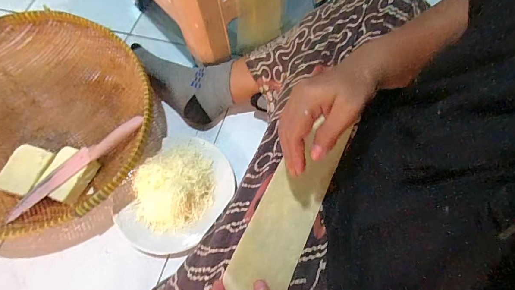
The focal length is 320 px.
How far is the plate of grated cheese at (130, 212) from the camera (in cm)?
57.5
